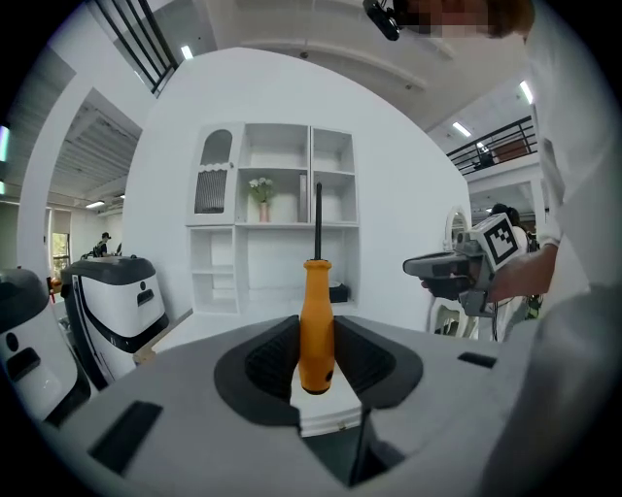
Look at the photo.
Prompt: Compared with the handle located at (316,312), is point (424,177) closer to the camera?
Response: No.

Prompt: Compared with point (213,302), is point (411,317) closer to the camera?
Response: No.

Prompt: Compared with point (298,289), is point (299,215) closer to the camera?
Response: Yes.

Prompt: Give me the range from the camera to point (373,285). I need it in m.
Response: 1.165 meters, roughly.

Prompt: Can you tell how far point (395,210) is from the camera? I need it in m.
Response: Close to 1.210 meters.

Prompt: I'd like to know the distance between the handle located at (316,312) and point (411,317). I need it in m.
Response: 1.688 meters

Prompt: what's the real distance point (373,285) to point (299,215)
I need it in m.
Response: About 0.851 meters, straight-line.

